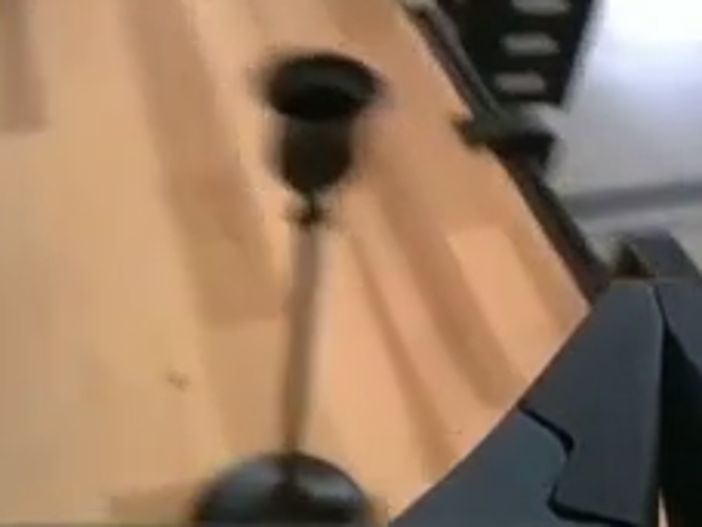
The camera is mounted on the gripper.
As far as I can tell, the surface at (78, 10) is 66.3 cm from the camera.
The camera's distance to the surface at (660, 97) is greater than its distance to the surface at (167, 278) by 171.3 cm.
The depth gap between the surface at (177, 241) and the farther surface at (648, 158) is 152.2 cm.
